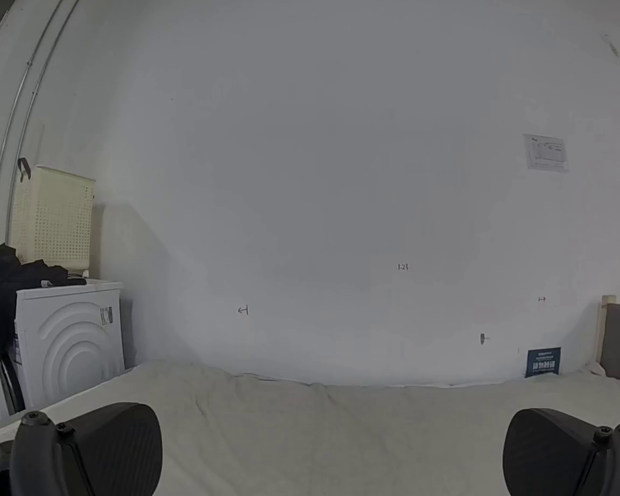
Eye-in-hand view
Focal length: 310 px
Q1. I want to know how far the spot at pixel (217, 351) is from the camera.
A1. I'd estimate 126 cm.

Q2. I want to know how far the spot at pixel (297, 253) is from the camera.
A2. I'd estimate 122 cm.

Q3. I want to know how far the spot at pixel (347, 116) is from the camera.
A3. I'd estimate 121 cm.

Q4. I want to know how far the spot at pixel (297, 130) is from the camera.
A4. I'd estimate 125 cm.

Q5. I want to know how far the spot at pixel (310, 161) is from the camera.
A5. I'd estimate 123 cm.

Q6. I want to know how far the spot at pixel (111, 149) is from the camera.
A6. I'd estimate 146 cm.

